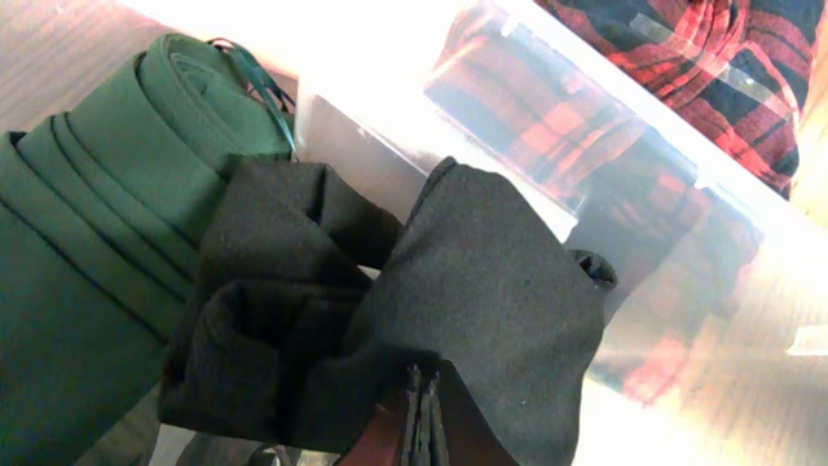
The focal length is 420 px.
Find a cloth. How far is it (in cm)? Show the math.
Location: (300, 338)
Opposite edges: (195, 292), (602, 321)
Size in the image = sqrt((602 - 195)**2 + (321 - 292)**2) = 408 px
Physical size ~ 11.7 cm
Distance = focal length * physical size / size in the image = 420 * 11.7 / 408 = 12.0 cm
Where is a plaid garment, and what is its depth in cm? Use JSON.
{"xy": [717, 53], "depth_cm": 23.2}
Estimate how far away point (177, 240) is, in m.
0.142
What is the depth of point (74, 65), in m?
0.193
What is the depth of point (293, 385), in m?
0.109
